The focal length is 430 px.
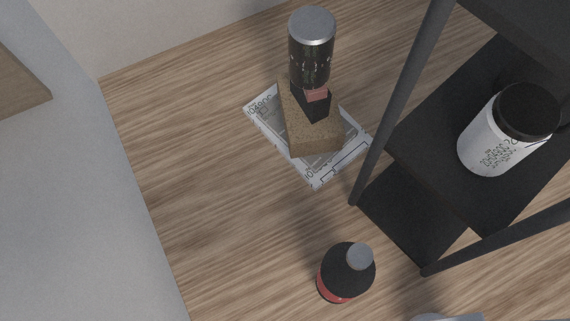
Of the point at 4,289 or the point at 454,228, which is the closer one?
the point at 454,228

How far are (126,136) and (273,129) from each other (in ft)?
1.015

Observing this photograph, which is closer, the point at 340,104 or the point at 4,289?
the point at 340,104

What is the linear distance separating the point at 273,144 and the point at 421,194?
1.004ft

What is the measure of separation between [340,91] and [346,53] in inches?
3.91

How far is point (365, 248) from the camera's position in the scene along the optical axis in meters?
0.499

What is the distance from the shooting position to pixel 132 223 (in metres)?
1.449

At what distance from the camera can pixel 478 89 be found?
1.922 feet

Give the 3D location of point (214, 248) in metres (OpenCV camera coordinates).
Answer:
(-0.133, 0.165, 0.802)

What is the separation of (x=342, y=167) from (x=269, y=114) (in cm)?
18.0

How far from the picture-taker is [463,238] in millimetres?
800

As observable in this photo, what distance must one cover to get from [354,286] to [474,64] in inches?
13.79

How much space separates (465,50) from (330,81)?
0.363 metres

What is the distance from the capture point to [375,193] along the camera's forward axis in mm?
821

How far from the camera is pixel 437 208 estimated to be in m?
0.808

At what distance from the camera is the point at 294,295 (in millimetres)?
769

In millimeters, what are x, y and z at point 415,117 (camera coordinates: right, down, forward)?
(175, -57, 572)

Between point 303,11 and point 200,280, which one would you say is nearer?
point 303,11

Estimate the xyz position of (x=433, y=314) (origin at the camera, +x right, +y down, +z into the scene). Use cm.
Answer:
(25.0, 25.9, 72.1)

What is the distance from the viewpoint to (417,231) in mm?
793

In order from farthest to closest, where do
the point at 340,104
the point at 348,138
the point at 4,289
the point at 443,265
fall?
the point at 4,289 → the point at 340,104 → the point at 348,138 → the point at 443,265

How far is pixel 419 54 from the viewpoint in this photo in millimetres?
373

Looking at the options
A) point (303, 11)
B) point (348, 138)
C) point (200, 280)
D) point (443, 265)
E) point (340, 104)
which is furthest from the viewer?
point (340, 104)
